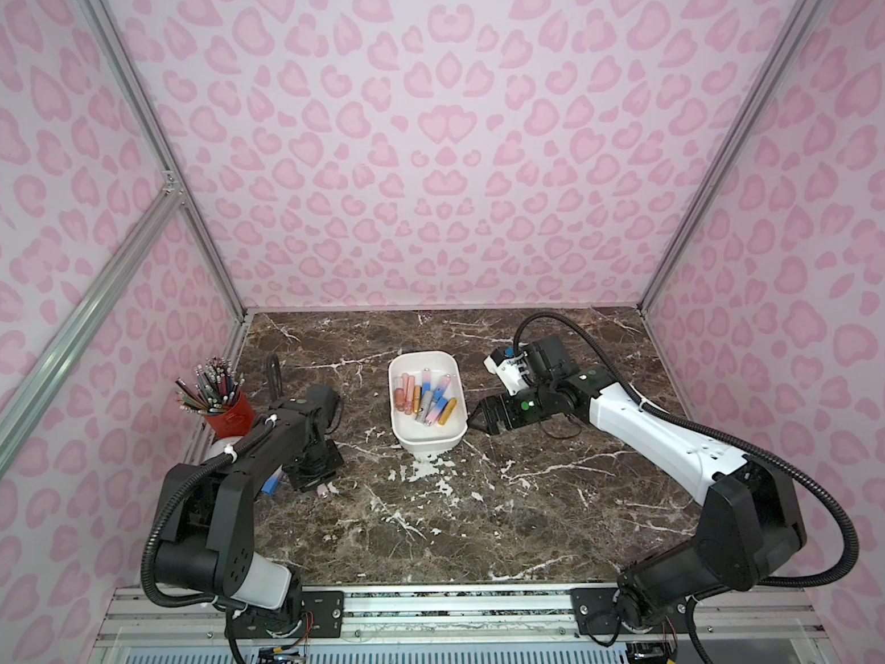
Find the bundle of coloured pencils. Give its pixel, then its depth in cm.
(217, 386), 88.6 cm
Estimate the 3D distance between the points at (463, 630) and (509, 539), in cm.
17.9
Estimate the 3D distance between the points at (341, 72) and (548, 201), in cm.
53.9
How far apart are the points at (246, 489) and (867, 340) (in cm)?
92.3
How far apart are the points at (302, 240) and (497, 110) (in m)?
0.560
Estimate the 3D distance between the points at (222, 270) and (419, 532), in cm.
83.3
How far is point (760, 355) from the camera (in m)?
0.877
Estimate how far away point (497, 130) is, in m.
0.907
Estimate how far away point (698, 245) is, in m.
1.059
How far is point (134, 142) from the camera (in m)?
0.843
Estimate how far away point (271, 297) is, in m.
1.249
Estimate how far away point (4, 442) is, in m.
0.543
